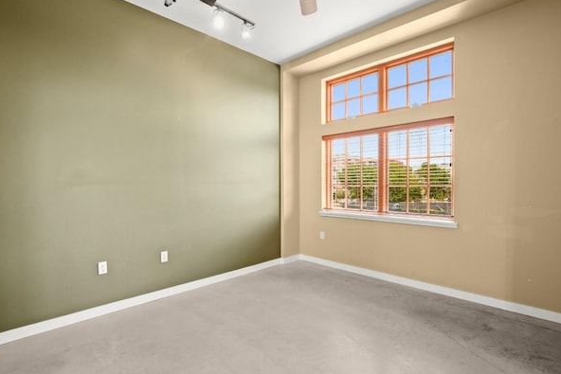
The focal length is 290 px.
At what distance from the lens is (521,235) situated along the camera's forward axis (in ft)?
8.80

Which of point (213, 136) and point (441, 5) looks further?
point (213, 136)

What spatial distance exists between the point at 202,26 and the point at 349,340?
11.3ft

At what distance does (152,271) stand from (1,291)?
1.13 meters

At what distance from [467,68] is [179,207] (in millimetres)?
3327

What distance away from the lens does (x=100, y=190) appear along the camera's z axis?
2.65m

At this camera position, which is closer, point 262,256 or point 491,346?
point 491,346

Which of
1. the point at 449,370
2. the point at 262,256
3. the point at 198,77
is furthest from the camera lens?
the point at 262,256

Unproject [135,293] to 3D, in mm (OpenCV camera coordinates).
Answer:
(-1436, 1053, 2890)

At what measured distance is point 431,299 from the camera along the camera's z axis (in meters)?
3.00

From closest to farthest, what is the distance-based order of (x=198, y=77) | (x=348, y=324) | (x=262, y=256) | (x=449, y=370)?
(x=449, y=370)
(x=348, y=324)
(x=198, y=77)
(x=262, y=256)

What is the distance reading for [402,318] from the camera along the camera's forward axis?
2583mm

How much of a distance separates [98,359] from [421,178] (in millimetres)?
3442

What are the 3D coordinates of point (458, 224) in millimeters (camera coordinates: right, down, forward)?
(1831, 390, 3038)

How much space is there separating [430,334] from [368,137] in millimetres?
2362

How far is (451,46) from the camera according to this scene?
314 cm

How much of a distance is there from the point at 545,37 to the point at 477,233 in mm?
1831

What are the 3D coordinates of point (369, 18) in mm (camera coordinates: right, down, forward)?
(942, -1797, 3095)

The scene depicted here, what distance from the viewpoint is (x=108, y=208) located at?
2706mm

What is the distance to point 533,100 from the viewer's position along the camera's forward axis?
8.55ft

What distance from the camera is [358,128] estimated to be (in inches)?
151

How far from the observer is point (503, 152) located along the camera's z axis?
2.77 metres

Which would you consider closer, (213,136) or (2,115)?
(2,115)
